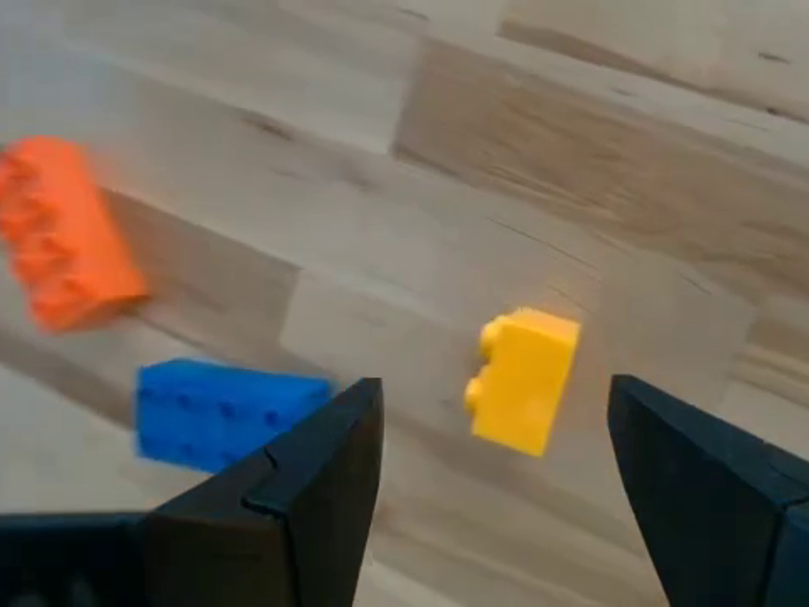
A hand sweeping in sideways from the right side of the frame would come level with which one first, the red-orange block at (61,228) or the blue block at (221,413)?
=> the blue block
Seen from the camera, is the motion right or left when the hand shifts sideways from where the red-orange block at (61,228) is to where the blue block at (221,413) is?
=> right
